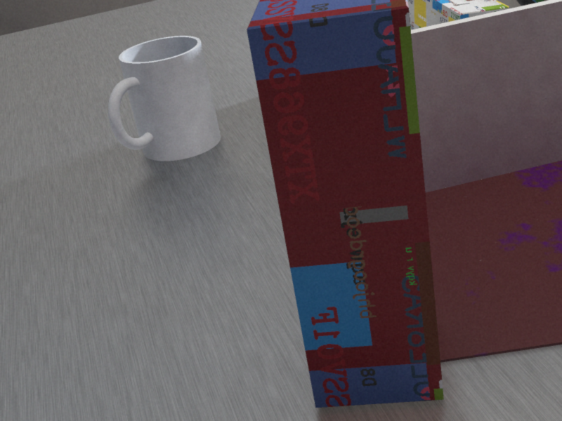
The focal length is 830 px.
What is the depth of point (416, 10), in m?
0.726
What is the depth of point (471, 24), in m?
0.561
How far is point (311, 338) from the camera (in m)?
0.403
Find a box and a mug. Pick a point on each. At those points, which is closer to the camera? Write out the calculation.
Box: pixel (350, 194), depth ≈ 36.4 cm
Mug: pixel (166, 99), depth ≈ 71.7 cm
Comparison: 36.4 < 71.7
Answer: box
